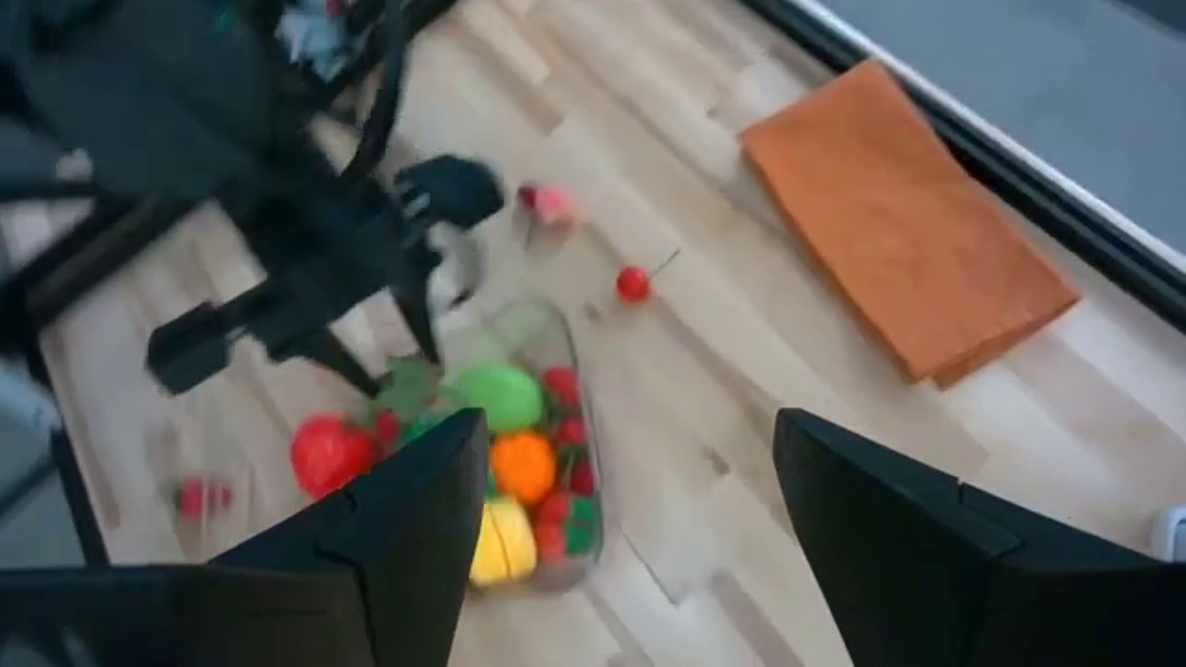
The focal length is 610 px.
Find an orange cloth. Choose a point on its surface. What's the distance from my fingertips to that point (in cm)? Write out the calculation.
Where the fingertips would meet: pixel (651, 436), depth ≈ 10.9 cm
Orange cloth: pixel (953, 289), depth ≈ 40.6 cm
Ahead = object depth - fingertip depth = 40.6 - 10.9 = 29.7 cm
Right of the fingertips ≈ 23.3 cm
Down from the fingertips ≈ -4.8 cm
Total distance = sqrt(ahead^2 + right^2 + down^2) = sqrt(29.7^2 + 23.3^2 + (-4.8)^2) = 38.1 cm
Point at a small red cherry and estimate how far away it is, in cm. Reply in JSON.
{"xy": [632, 278], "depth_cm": 45.5}
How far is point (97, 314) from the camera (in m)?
0.593
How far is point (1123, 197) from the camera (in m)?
1.232
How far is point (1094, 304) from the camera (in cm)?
39.6
